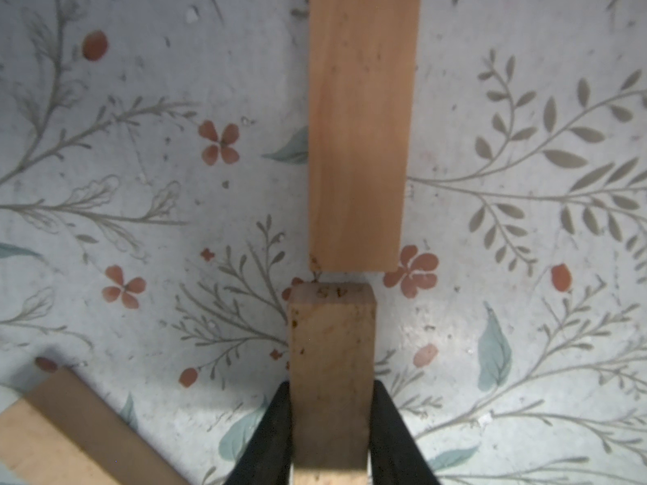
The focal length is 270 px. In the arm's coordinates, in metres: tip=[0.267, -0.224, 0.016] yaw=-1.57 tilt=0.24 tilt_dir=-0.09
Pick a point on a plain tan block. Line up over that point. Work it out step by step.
Plain tan block: at (331, 356)
Where the gripper would land: (329, 394)
Error right in the picture ~ 0.000 m
Error up in the picture ~ 0.022 m
Picture right, in the arm's axes = (cos(yaw), sin(yaw)) = (cos(-1.57), sin(-1.57)) = (0.001, -1.000)
Picture up, in the arm's axes = (-sin(yaw), cos(yaw)) = (1.000, 0.001)
Move = error right * picture right + error up * picture up = 0.000 * (0.001, -1.000) + 0.022 * (1.000, 0.001) = (0.022, 0.000) m
Goal = tip + move = (0.267, -0.224) + (0.022, 0.000) = (0.289, -0.224) m
Distance to move = sqrt(0.022**2 + 0.000**2) = 0.022 m
Lined up before moving (within 0.02 m)? 0.022 >= 0.02, so no
